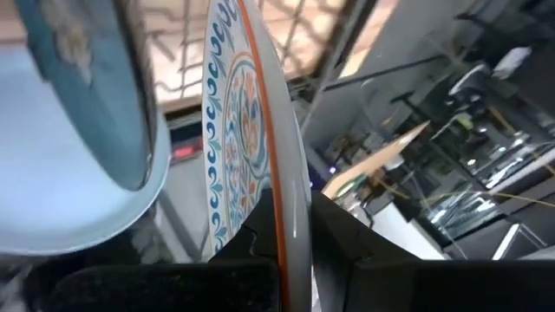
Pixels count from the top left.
[request] In terms of depth, which comes first from the camera: the pale blue plate near (70, 148) or the patterned plate near (238, 121)?
[reply] The patterned plate.
[request] In terms of depth, which comes first from the camera: the spot at pixel (473, 276) or the spot at pixel (510, 55)?
[reply] The spot at pixel (473, 276).
[request] In terms of depth, which comes first from the camera: the spot at pixel (356, 253) or the spot at pixel (383, 229)?
[reply] The spot at pixel (356, 253).
[request] In terms of depth, which comes first from the camera: the spot at pixel (349, 178) or the spot at pixel (449, 169)?
[reply] The spot at pixel (349, 178).
[request] What depth would a depth sensor at the camera report for the spot at pixel (487, 190) (feet)? A rough figure will do.
[reply] 11ft.
